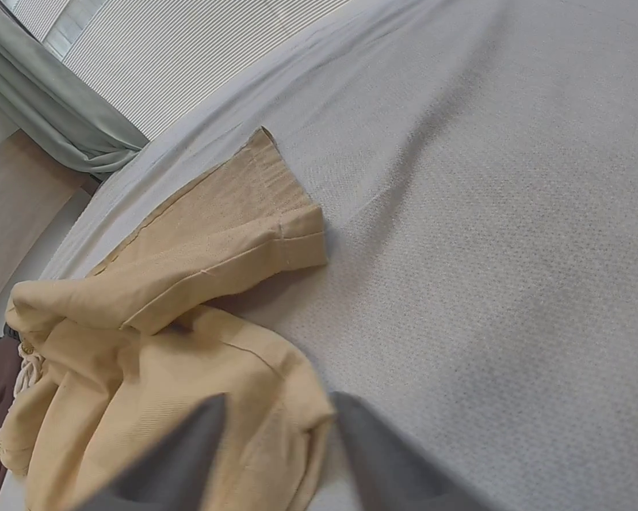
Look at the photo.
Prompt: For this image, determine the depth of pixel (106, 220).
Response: It's about 501 mm away.

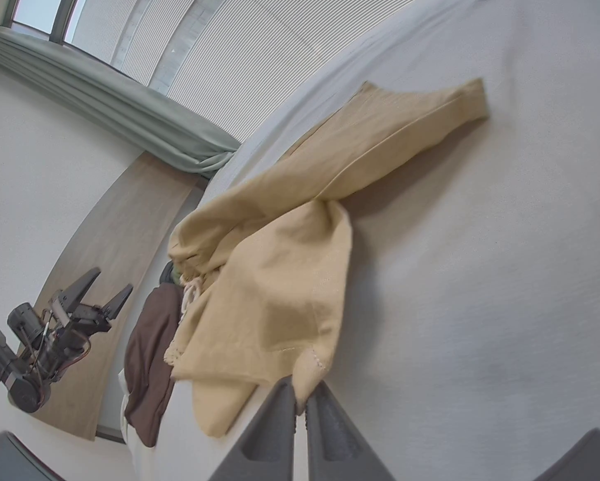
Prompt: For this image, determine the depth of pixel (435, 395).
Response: It's about 63 mm away.

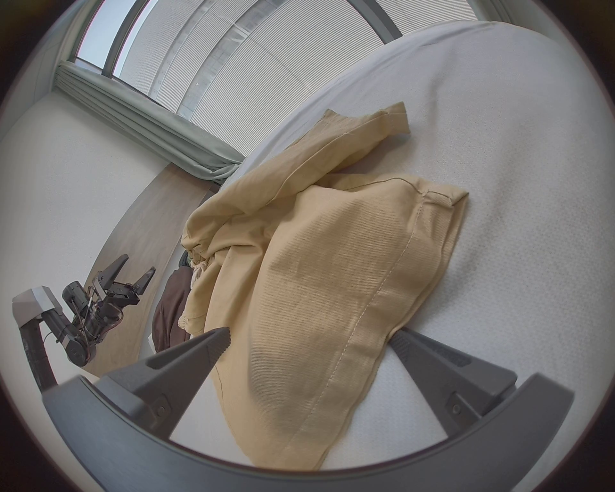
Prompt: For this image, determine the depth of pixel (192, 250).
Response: It's about 297 mm away.

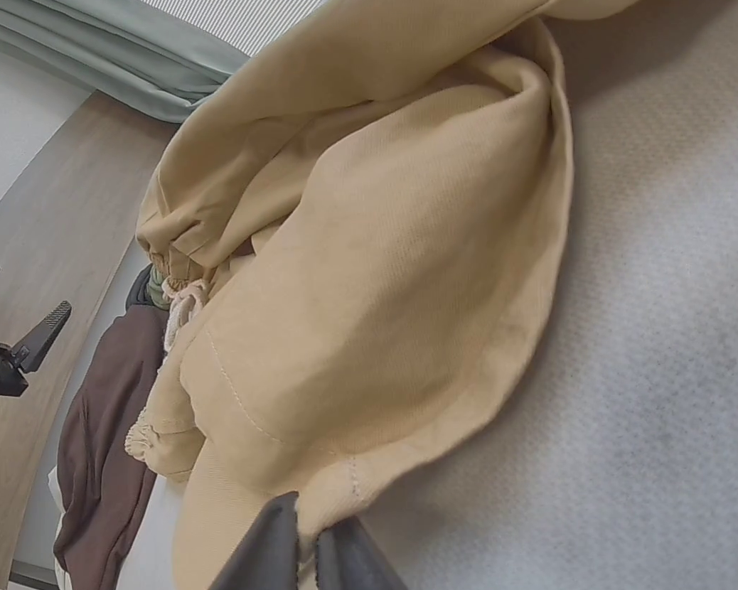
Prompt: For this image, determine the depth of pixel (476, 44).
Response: It's about 93 mm away.

